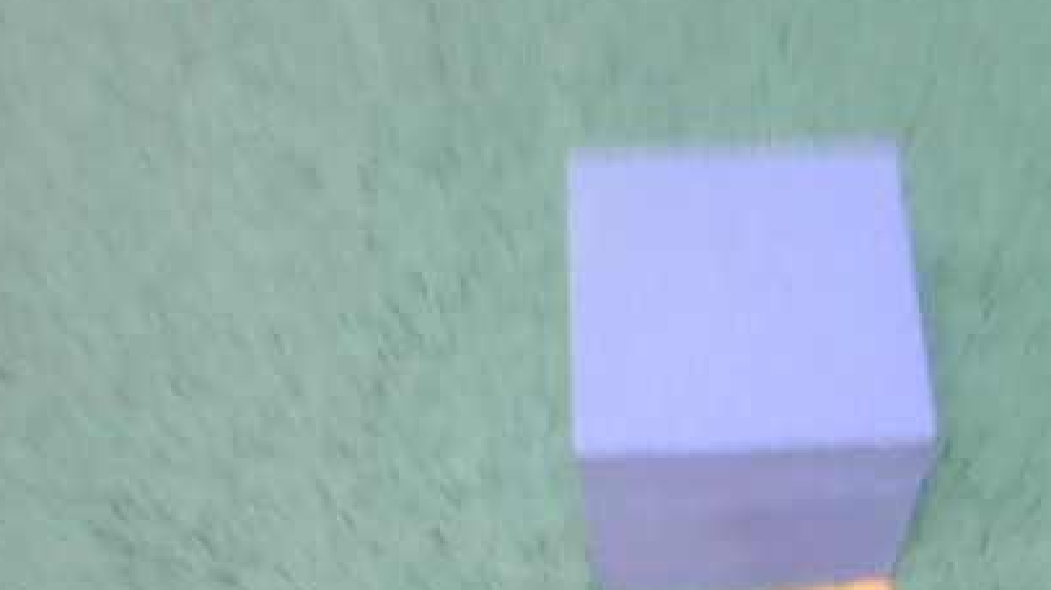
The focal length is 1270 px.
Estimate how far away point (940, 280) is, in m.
0.293
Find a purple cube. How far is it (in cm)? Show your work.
Pixel: (752, 389)
Edge pixels: (575, 373), (924, 362)
Apparent size = sqrt((924 - 575)^2 + (373 - 362)^2) = 349 px
True size: about 5.9 cm
Distance = focal length * true size / apparent size = 1270 * 5.9 / 349 = 21.5 cm
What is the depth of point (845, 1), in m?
0.332
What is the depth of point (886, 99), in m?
0.317
